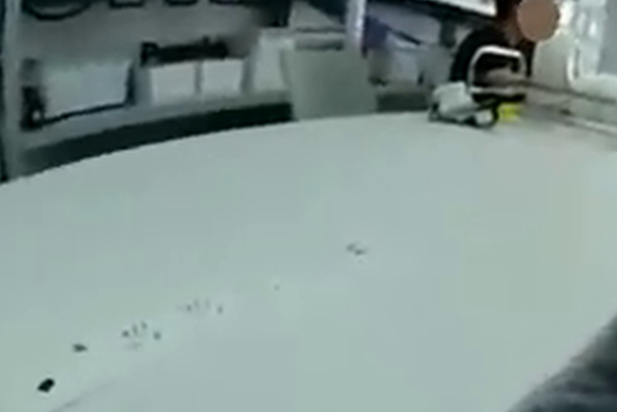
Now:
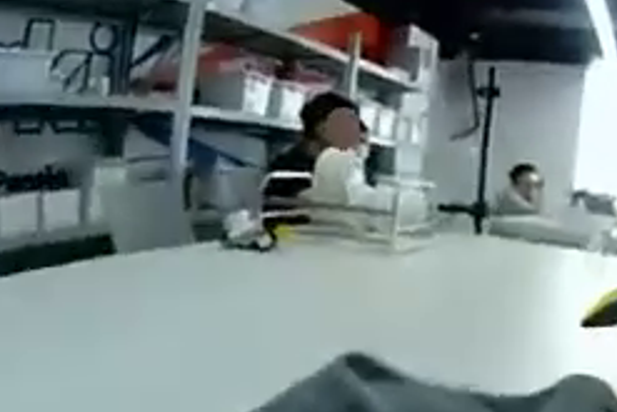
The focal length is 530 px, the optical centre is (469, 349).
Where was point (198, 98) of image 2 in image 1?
out of view
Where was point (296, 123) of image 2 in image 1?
[478, 4]
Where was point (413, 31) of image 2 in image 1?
out of view
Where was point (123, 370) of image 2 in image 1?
[399, 260]
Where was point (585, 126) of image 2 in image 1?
out of view
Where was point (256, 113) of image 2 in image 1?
out of view
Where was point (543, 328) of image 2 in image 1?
out of view
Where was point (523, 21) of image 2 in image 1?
out of view
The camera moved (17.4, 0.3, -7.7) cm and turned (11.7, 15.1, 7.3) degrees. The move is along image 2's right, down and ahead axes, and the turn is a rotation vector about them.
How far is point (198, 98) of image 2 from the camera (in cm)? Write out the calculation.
In image 1: out of view, so can't triangulate
Estimated depth ≈ 263.5 cm
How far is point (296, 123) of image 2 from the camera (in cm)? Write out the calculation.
In image 1: (478, 4)
Lens distortion: too large to triangulate
Estimated depth ≈ 300.7 cm
